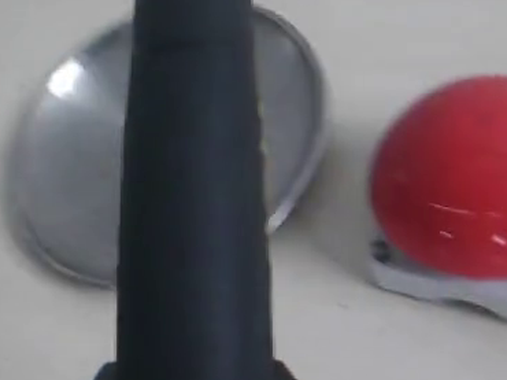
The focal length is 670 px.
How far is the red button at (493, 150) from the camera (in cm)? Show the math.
Real span ≈ 8.0 cm
Endpoints: (493, 76), (493, 277)
Apparent span = 277 − 76 = 201 px
Distance from the camera = focal length × real span ÷ apparent span = 670 × 8.0 ÷ 201 = 26.7 cm
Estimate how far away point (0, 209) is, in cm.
43.7
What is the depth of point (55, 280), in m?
0.391
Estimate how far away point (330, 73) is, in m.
0.391
